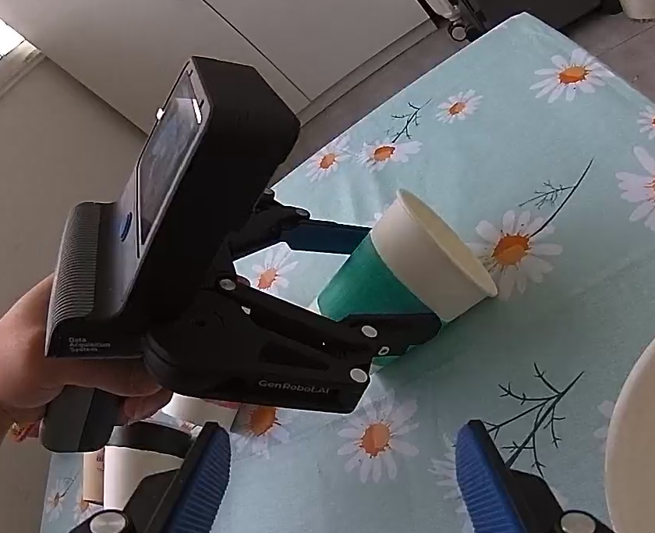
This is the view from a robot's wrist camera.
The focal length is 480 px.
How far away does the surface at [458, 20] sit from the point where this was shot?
approximately 122.6cm
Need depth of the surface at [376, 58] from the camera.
approximately 149.3cm
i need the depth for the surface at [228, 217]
approximately 14.9cm
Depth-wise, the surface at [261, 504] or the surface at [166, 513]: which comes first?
the surface at [166, 513]
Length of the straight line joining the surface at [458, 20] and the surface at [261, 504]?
approximately 135.4cm
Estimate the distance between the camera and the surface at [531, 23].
approximately 37.0cm
